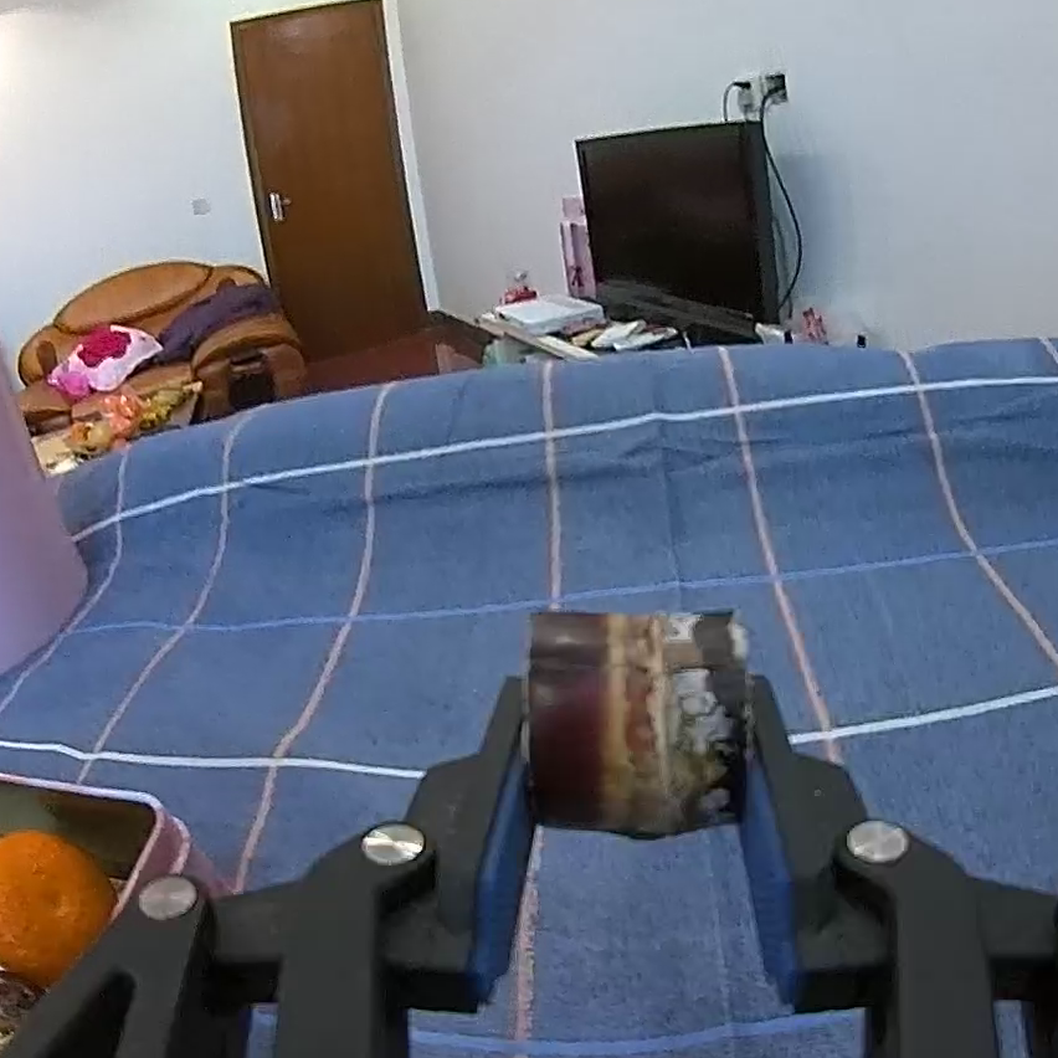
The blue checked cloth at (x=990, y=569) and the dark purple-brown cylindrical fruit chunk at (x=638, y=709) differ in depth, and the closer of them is the dark purple-brown cylindrical fruit chunk.
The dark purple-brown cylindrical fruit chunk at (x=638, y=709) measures 1.2 in across.
